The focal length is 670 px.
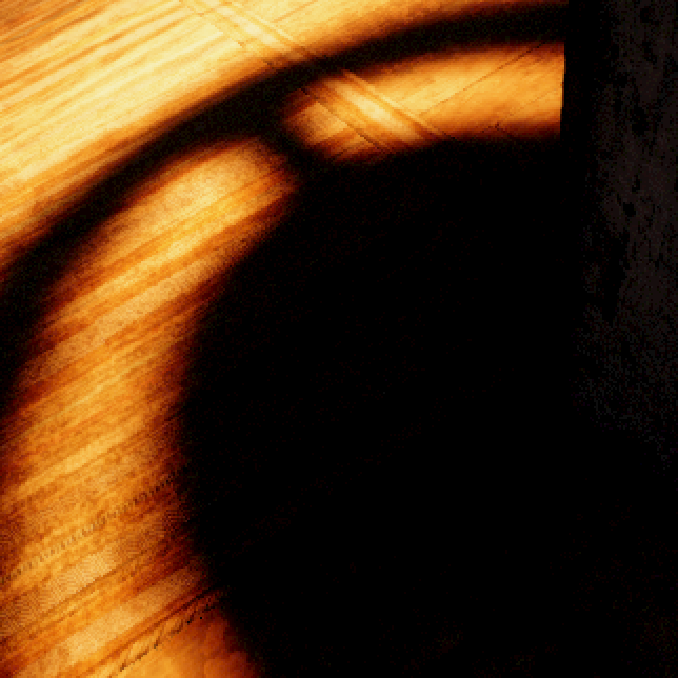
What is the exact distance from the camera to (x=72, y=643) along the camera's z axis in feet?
5.00

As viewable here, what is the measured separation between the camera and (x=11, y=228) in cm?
234

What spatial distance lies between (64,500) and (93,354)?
0.44 meters

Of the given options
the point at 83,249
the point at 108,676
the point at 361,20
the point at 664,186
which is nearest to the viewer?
the point at 664,186

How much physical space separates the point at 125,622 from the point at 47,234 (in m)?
1.37

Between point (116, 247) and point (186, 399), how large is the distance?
2.25 feet

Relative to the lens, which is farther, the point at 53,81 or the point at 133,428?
the point at 53,81

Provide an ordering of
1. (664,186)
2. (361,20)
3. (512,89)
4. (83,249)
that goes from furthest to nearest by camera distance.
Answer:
1. (361,20)
2. (512,89)
3. (83,249)
4. (664,186)

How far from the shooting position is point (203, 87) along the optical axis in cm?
267

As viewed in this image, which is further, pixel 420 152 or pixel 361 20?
pixel 361 20

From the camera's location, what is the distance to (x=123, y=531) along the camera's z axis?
1646mm

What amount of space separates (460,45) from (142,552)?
212 cm

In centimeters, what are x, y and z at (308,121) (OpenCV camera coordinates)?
(-12, -81, 242)

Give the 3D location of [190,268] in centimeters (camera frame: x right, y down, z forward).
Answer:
(-48, -23, 210)

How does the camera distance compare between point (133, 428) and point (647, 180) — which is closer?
point (647, 180)

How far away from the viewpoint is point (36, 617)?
1.56 m

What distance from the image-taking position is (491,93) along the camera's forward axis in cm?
239

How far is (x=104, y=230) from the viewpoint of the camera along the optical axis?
2257mm

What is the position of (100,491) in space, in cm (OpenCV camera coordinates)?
(-61, 38, 171)

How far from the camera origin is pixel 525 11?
264 centimetres

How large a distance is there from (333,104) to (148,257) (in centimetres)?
92

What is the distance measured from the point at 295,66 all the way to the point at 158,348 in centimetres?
140

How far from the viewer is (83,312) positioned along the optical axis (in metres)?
2.06
